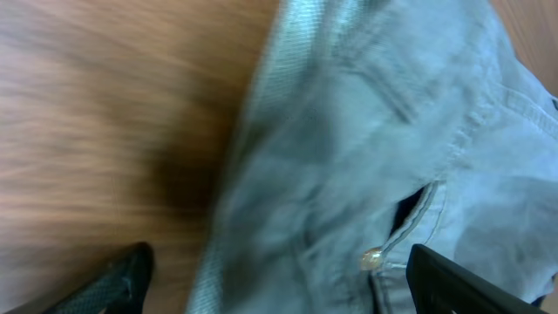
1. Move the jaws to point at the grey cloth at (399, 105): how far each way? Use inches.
right 2.5, up 1.2
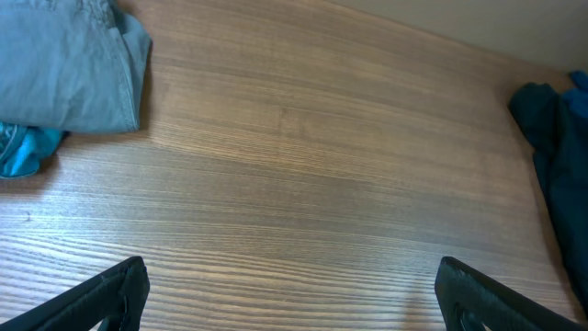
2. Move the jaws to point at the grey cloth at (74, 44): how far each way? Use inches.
left 9.3, up 2.0
